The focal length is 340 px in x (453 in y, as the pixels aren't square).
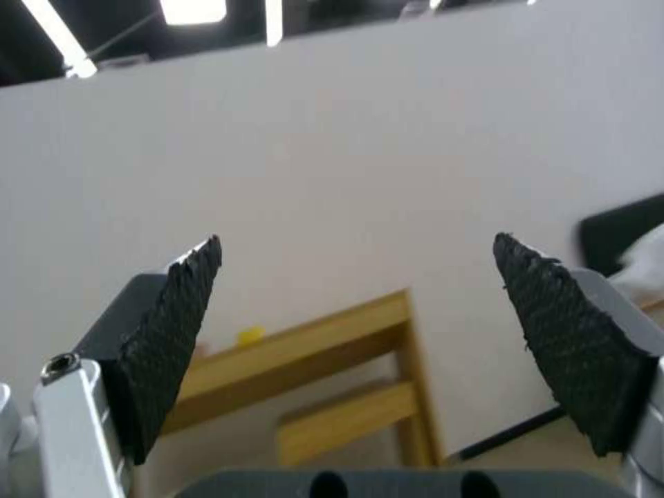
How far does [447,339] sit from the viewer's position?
6.751 ft

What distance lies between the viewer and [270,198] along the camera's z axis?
2035 mm

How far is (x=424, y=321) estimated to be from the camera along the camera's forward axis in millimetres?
2045

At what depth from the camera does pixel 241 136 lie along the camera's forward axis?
2.053 metres

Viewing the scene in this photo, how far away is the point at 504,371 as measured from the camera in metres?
2.066

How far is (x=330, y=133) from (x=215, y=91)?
2.386 feet

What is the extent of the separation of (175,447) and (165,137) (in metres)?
1.299

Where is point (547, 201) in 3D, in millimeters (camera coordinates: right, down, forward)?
(1463, -259, 2275)

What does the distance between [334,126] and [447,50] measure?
93.0cm

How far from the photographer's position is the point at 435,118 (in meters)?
2.255

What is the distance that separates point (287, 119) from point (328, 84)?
0.331 meters

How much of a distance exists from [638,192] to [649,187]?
103mm

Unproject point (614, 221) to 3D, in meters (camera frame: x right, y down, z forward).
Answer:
(1.920, -0.158, 2.275)

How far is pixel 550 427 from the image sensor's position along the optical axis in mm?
1967

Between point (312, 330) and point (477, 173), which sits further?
point (477, 173)

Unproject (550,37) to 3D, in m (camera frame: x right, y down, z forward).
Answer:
(1.617, -1.192, 2.476)

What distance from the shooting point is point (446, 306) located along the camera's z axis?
2.088m

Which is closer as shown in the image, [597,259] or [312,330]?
[312,330]

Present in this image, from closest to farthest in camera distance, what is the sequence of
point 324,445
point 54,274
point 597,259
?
point 324,445 < point 54,274 < point 597,259

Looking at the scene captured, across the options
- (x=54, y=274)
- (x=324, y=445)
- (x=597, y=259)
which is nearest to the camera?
(x=324, y=445)

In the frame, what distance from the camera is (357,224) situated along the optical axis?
208.9 cm

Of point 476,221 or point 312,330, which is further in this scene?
point 476,221

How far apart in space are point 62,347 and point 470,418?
2.285m
